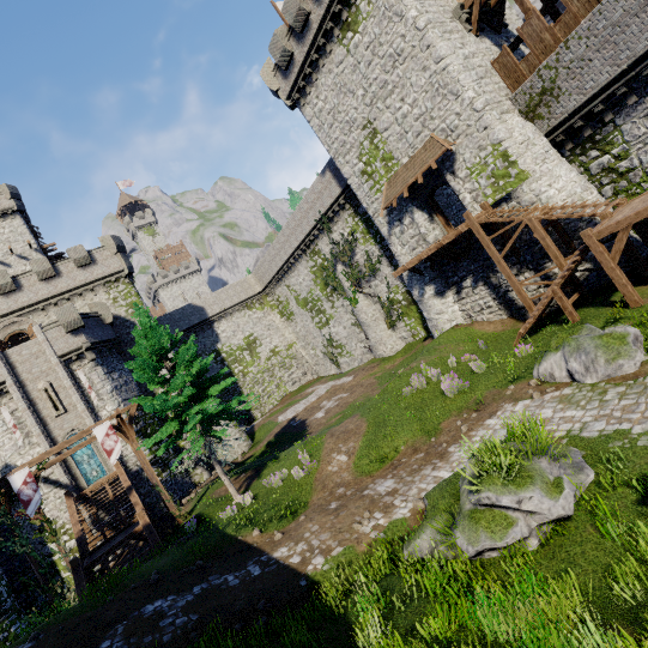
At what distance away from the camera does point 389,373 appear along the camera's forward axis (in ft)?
99.0

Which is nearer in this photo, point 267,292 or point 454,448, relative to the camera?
point 454,448

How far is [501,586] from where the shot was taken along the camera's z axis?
679 cm

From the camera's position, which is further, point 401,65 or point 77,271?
point 77,271

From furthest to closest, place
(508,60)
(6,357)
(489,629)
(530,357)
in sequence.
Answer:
1. (6,357)
2. (508,60)
3. (530,357)
4. (489,629)

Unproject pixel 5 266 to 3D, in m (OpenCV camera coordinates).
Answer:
(-34.50, -6.23, 39.24)

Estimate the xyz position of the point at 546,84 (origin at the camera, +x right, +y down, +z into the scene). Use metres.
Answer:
(10.14, -10.98, 18.00)

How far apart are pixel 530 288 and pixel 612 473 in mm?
13824

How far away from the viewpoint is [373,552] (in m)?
10.1

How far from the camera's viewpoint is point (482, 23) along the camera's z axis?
21183mm

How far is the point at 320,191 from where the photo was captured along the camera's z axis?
1287 inches

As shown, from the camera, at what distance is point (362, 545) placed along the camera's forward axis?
10508mm

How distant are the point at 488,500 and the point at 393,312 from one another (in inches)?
1031

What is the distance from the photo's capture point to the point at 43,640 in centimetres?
1017

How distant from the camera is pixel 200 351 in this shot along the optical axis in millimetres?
43536

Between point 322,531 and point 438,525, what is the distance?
14.2ft

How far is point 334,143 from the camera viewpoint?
25935mm

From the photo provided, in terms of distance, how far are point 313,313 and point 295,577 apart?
33939 millimetres

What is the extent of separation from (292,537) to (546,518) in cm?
790

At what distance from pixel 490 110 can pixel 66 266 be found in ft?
110

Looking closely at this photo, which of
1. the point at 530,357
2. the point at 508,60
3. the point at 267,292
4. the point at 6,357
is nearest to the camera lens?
the point at 530,357

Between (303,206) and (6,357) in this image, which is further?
(303,206)

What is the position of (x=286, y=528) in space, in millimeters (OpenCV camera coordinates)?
(-1339, 7174, 13541)
